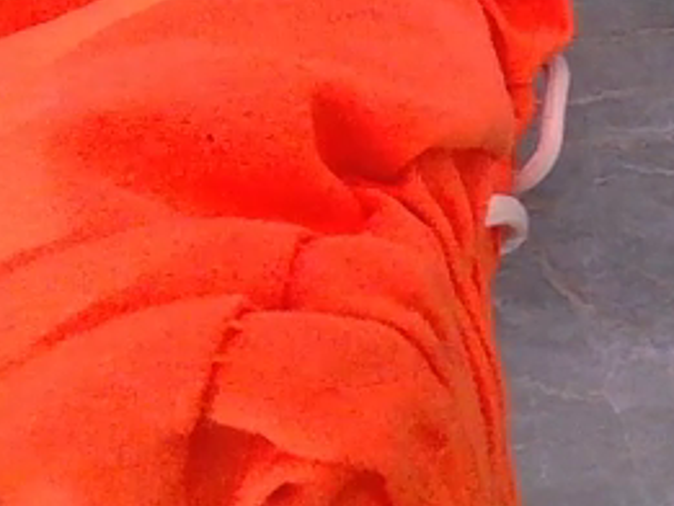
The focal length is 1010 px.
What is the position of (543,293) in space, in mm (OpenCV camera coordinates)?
(53, 10, 257)

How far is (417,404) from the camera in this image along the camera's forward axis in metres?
0.074

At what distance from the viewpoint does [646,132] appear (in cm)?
26.8

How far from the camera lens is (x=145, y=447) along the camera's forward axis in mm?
68

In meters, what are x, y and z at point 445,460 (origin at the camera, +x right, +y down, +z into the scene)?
(0.008, 0.015, 0.074)

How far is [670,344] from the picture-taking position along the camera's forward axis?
0.821 ft

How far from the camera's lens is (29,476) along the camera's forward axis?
0.225 ft

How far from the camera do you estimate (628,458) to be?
243mm

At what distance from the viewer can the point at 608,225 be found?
0.857 ft

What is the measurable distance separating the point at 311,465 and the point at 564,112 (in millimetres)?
215

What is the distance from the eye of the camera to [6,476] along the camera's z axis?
0.069 meters

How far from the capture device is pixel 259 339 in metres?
0.072

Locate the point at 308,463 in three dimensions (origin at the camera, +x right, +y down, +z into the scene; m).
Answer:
(-0.002, 0.014, 0.069)
